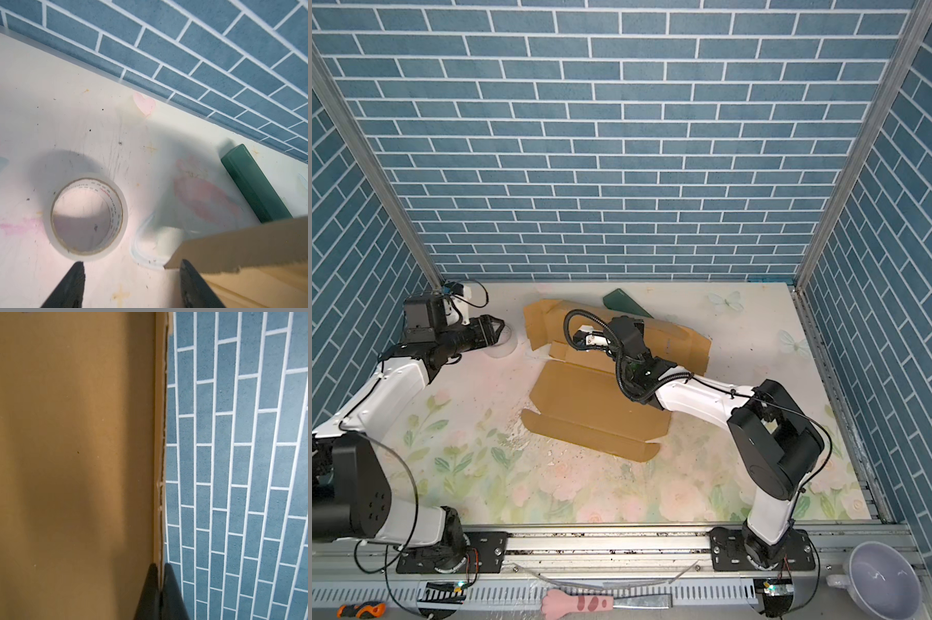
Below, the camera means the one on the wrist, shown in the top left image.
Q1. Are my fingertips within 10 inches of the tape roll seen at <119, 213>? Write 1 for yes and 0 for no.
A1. 1

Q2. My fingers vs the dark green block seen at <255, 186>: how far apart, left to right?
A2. right: 10.9 inches

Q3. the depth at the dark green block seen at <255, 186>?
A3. 14.7 inches

